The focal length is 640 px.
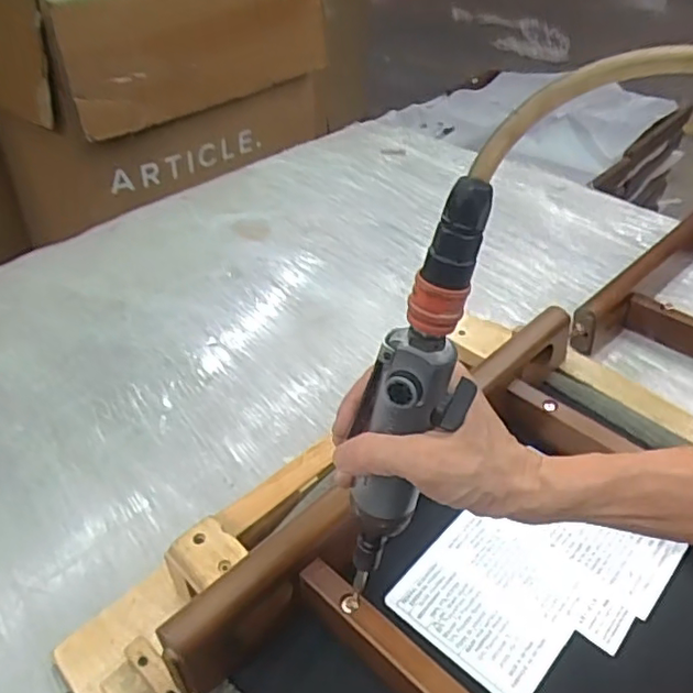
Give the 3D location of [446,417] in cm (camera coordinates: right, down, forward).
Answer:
(5.3, 3.8, 34.4)

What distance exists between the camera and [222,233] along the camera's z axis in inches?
40.12

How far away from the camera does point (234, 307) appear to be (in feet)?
2.900

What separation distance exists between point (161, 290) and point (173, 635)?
0.568m

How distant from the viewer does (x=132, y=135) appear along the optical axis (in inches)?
53.04

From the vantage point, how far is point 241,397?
75.4cm

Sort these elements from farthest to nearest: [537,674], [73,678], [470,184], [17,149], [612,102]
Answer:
[612,102], [17,149], [73,678], [537,674], [470,184]

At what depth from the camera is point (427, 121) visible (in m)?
1.811

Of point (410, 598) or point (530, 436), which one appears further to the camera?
point (530, 436)

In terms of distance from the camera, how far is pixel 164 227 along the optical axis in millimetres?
1041

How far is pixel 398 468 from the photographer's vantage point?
334 mm

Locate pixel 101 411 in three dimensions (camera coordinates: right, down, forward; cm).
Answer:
(-27.7, 7.4, 73.0)

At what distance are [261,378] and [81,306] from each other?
28.7cm

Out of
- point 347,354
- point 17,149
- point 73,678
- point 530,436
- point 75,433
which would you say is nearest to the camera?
point 73,678

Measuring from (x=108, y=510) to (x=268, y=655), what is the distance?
10.09 inches

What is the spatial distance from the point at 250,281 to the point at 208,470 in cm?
34.0

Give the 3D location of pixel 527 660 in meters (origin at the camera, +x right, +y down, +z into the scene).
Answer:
(0.130, 0.226, 0.463)

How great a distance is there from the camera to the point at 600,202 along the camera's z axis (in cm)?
115.0

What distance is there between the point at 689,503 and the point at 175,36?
1430 mm

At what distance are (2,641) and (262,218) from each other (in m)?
0.703

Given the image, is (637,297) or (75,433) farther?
(637,297)

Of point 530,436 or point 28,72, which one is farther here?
point 28,72

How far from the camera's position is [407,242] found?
3.345ft
